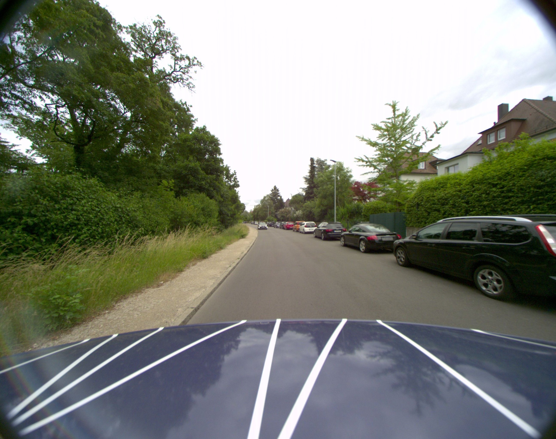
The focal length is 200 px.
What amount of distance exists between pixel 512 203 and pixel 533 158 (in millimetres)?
1348

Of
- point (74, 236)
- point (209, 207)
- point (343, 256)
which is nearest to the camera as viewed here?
point (74, 236)

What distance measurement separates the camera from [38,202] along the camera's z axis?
388 cm

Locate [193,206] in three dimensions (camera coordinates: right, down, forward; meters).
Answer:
(-5.28, -0.91, 12.03)

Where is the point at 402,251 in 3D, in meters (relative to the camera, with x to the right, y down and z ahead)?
(4.03, 0.99, 6.37)

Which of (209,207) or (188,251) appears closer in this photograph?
(188,251)

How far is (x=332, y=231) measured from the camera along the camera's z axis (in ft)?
47.2

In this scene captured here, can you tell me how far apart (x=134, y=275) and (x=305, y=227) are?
19603 mm

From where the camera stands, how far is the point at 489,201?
679cm

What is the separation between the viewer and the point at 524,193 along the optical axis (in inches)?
226

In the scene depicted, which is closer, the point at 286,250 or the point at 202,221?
the point at 286,250

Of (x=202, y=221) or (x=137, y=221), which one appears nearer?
(x=137, y=221)

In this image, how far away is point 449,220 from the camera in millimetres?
8286

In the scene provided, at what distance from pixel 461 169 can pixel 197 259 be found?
28.0m

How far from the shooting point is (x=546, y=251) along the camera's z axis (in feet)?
9.75

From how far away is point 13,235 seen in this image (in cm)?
365

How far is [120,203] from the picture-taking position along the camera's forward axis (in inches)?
265

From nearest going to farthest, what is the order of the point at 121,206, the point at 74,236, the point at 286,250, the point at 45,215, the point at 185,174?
the point at 45,215
the point at 74,236
the point at 121,206
the point at 286,250
the point at 185,174

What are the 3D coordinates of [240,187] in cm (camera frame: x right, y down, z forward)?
(-900, -819, 4617)

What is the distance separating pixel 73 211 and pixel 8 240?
1.04 metres

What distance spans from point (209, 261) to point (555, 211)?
10.8 metres

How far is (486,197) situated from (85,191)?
12.2 metres

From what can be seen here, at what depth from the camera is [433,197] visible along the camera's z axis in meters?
9.28
